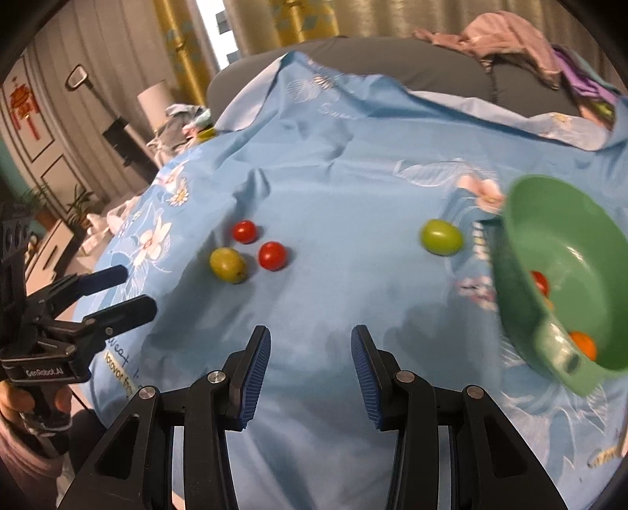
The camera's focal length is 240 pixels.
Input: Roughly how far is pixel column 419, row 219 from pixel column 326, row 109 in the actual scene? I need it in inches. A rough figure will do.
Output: They're about 15 in apart.
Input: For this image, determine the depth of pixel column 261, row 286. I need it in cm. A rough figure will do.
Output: About 23 cm from the camera.
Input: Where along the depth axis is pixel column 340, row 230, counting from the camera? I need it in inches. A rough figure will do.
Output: Maybe 10 in.
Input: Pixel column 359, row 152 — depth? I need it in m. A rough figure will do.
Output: The camera is 0.33 m from pixel column 359, row 152.
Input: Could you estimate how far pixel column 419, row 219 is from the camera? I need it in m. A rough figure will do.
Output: Around 0.24 m.
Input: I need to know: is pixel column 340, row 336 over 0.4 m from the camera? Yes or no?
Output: No.
